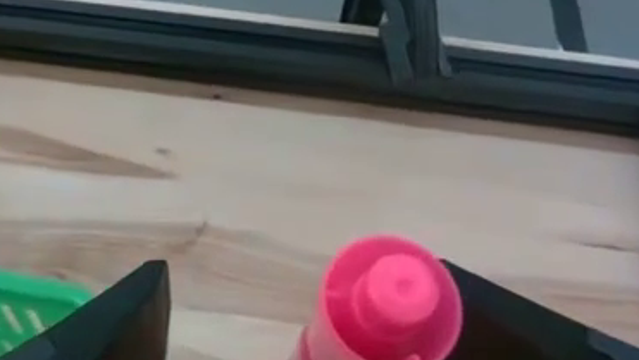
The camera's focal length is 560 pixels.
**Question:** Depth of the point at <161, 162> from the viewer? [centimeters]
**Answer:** About 21.0 centimeters

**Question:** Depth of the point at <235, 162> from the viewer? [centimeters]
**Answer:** About 21.4 centimeters

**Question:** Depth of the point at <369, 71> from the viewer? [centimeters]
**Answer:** About 22.7 centimeters

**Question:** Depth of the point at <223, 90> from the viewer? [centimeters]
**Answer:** About 23.0 centimeters

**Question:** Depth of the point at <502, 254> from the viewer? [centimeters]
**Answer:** About 21.0 centimeters

